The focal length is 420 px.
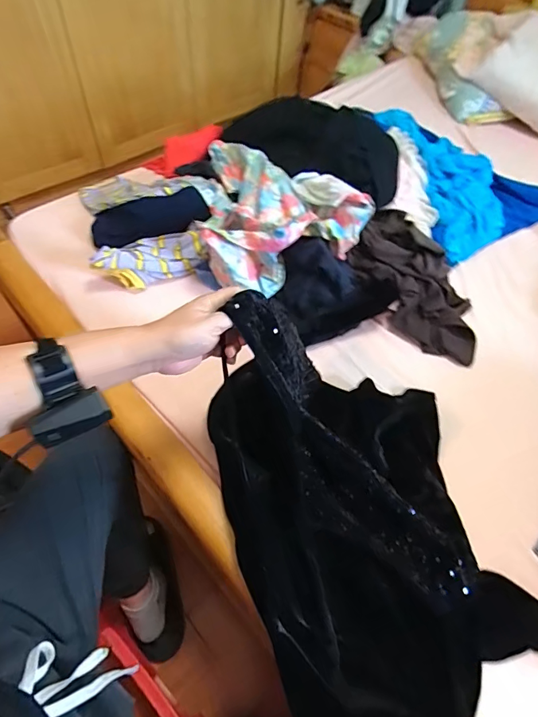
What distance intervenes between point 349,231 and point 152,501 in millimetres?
782

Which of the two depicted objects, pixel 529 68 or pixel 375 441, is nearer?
pixel 375 441

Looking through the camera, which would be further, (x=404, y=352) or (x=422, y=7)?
(x=422, y=7)

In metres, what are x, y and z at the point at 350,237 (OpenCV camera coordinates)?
(0.157, -0.235, 0.818)

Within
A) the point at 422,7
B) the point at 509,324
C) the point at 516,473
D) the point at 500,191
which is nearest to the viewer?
the point at 516,473

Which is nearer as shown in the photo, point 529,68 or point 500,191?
point 500,191

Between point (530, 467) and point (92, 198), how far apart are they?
1089 mm

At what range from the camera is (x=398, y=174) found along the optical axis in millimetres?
1100

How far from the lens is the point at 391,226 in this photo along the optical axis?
90.6 centimetres

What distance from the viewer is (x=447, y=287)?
88.6 cm

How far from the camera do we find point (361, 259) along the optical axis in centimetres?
88.8

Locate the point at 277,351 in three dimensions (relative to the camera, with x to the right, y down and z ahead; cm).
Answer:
(1.2, -0.9, 55.2)

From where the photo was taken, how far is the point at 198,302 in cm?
47.4

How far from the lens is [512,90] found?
1.349m

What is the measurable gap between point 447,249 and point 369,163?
270 millimetres

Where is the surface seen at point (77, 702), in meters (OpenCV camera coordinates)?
(-0.178, 0.320, 0.392)

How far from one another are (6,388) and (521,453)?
2.556ft

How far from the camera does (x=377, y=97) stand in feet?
4.930

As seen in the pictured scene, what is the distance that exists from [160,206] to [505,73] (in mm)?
1213

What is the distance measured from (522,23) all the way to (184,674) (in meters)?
2.141

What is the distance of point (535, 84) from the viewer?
4.310 ft

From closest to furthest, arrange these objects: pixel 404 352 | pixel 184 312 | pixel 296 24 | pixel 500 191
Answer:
pixel 184 312 → pixel 404 352 → pixel 500 191 → pixel 296 24

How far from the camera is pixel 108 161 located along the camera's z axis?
1858mm
